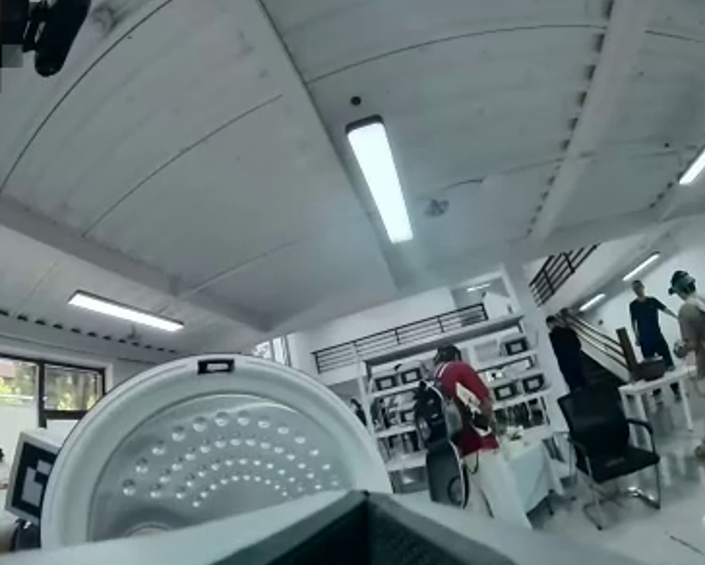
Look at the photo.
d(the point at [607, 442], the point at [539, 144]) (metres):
2.4
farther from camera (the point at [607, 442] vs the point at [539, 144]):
point at [539, 144]
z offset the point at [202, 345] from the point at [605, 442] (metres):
2.8
